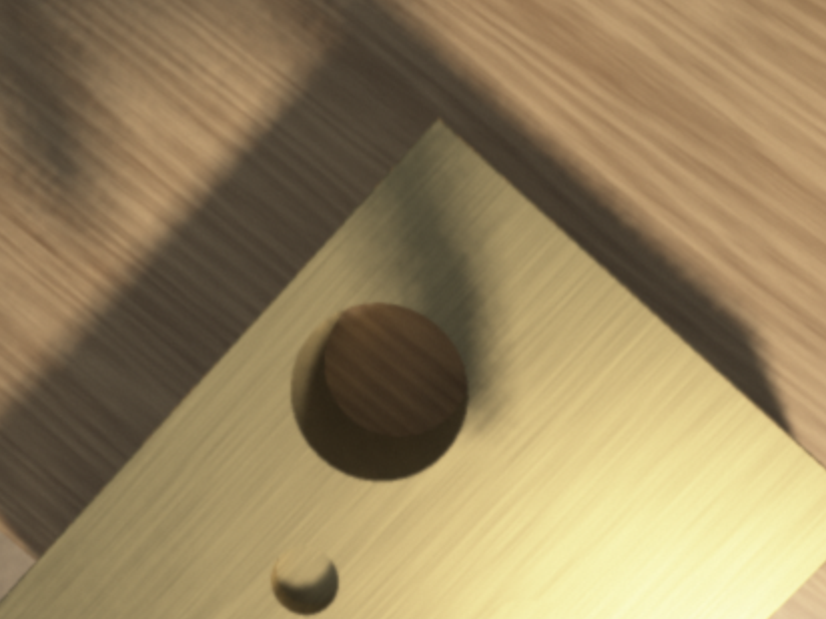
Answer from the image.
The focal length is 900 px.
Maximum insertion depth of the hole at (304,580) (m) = 0.006
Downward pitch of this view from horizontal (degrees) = 83
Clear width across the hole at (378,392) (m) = 0.038
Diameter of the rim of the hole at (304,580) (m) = 0.015
